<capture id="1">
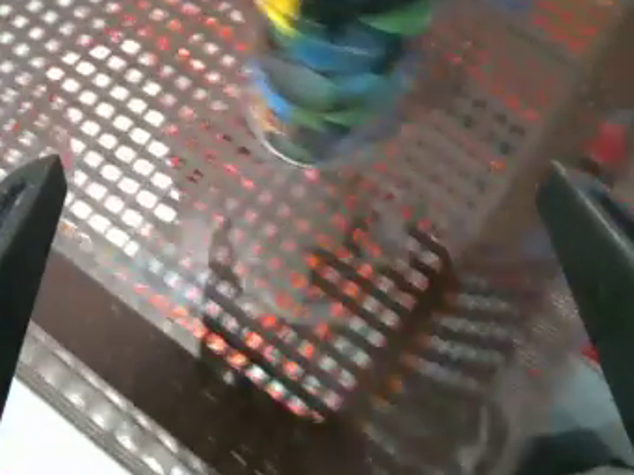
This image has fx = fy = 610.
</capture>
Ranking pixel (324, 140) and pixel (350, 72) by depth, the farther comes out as pixel (324, 140).
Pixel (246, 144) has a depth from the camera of 283 mm.
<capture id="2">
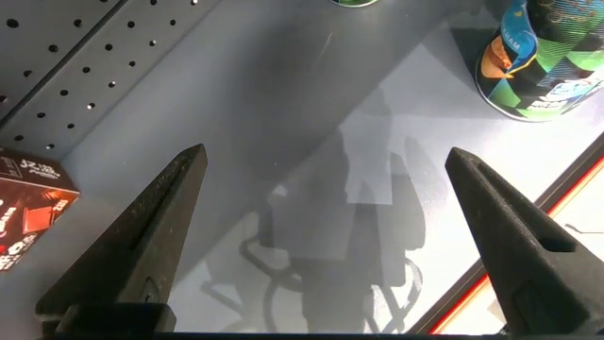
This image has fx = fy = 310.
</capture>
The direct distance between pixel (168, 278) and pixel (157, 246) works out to 13 mm.
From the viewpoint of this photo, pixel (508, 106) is 183 mm away.
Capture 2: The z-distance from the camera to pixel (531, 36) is 138 mm.
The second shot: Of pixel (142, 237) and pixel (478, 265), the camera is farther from pixel (478, 265).
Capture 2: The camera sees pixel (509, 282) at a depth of 87 mm.
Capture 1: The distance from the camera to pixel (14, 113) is 279 mm.
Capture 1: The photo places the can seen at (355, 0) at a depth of 140 mm.
